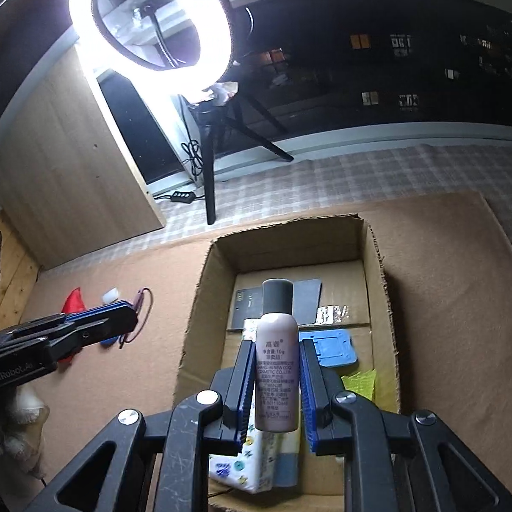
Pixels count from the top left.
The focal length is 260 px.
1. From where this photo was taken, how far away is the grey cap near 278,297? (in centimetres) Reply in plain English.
Around 12.0 cm.
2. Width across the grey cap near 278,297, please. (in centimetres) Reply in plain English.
Roughly 1.4 cm.
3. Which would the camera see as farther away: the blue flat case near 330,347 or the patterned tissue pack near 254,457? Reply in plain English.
That would be the blue flat case.
